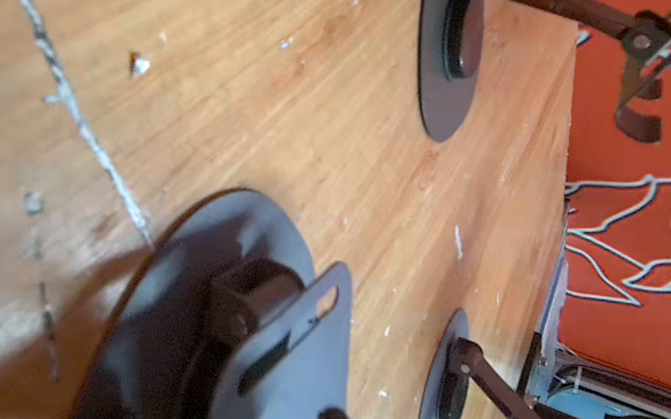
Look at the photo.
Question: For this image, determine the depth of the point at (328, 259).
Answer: 0.165 m.

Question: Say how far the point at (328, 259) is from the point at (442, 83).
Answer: 0.102 m.

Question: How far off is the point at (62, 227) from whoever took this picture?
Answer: 0.077 m.

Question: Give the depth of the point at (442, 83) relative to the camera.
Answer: 0.229 m.

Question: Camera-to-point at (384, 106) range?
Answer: 0.182 m.

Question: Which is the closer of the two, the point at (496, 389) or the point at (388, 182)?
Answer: The point at (388, 182).

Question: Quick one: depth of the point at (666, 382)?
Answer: 0.903 m.

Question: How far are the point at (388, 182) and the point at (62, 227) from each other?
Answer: 0.135 m.

